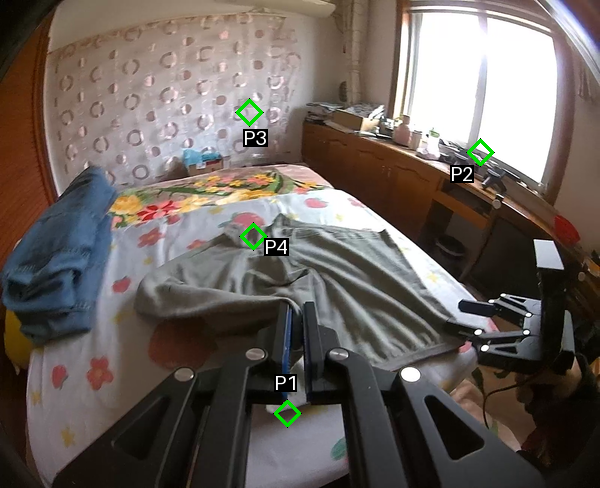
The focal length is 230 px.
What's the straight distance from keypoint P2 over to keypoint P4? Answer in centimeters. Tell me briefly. Looks like 170 cm.
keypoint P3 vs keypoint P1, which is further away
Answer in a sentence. That's keypoint P3.
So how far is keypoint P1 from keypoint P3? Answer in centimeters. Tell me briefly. Approximately 212 cm.
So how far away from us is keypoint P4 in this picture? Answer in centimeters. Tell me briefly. About 36 cm from the camera.
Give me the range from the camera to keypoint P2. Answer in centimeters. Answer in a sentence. It's about 114 cm away.
